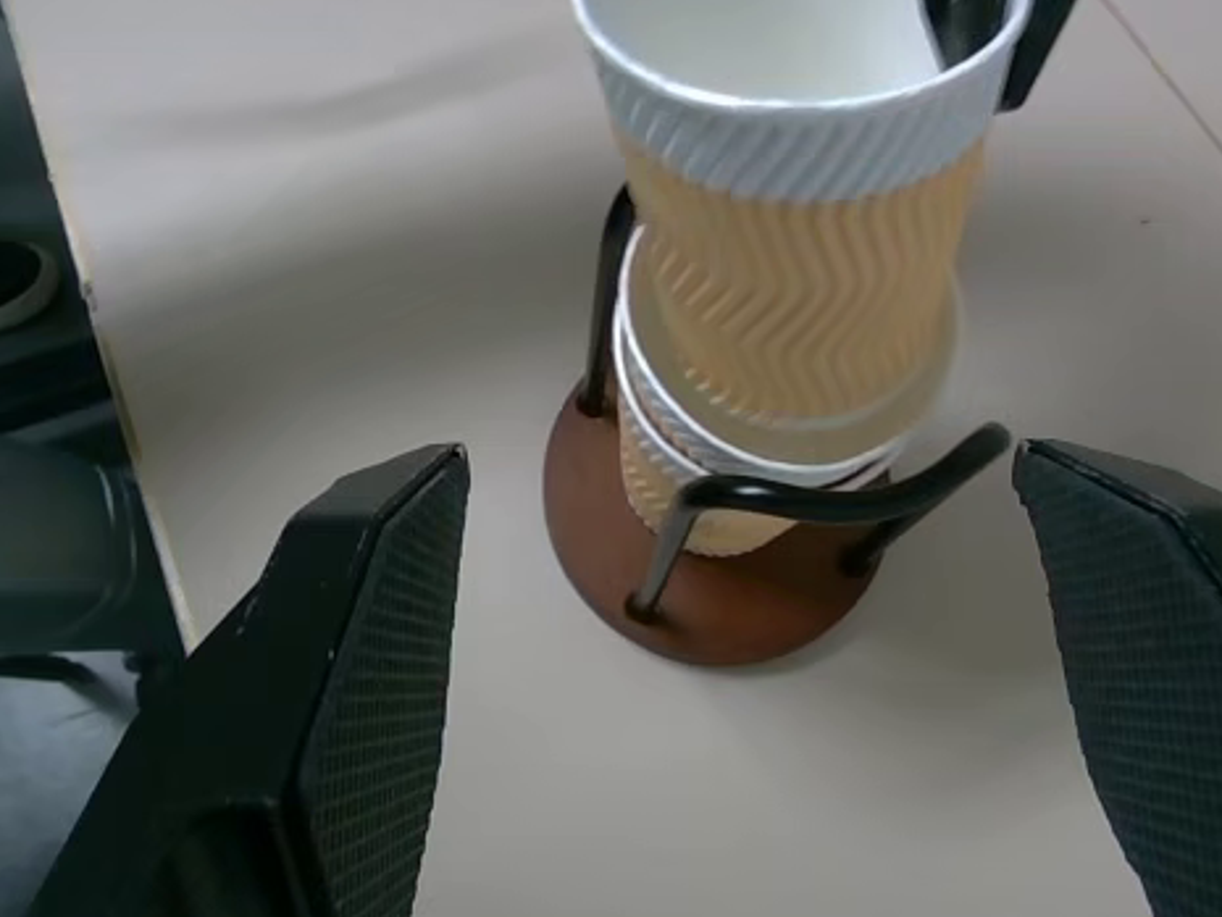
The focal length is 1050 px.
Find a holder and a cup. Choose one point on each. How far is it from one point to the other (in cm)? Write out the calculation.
Holder: at (737, 610), depth ~ 29.1 cm
Cup: at (794, 130), depth ~ 13.2 cm
Offset in the image plane ~ 9.8 cm
Depth offset = 29.1 - 13.2 = 15.9 cm
Total distance = sqrt(offset in the image plane**2 + depth offset**2) = sqrt(9.8**2 + 15.9**2) = 18.7 cm
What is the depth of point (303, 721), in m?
0.062
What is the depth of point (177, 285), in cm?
32.5
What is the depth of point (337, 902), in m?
0.063
